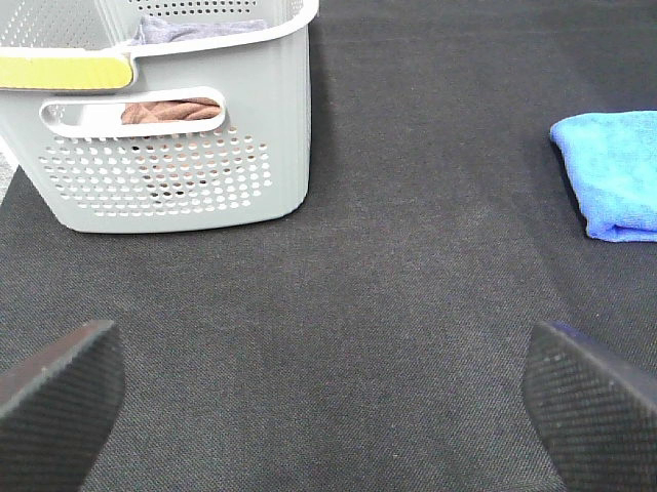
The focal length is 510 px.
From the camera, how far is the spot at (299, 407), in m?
0.330m
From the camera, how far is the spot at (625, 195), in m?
0.401m
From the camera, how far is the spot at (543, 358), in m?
0.107m
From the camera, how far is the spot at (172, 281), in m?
0.393m
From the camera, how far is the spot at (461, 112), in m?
0.517m
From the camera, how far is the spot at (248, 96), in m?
0.320m
